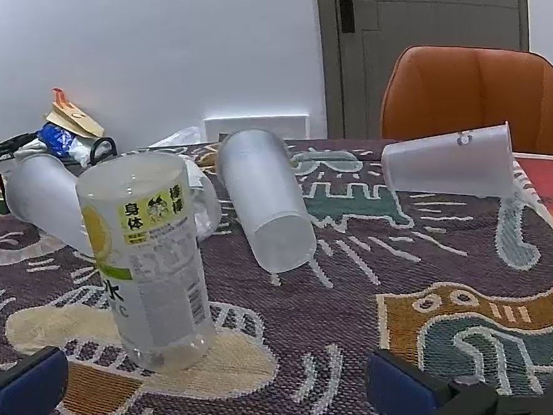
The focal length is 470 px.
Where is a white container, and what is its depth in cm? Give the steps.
Position in the image: (253, 165)
Opposite edges: (235, 211), (300, 187)
Size in the image = sqrt((300 - 235)^2 + (211 - 187)^2) = 69 px
True size ≈ 6.1 cm
Depth = focal length * true size / size in the image = 470 * 6.1 / 69 = 41.6 cm
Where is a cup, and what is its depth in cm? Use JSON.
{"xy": [470, 162], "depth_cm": 44.0}
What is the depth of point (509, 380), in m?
0.225
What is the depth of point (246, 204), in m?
0.408
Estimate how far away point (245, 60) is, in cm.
184.6
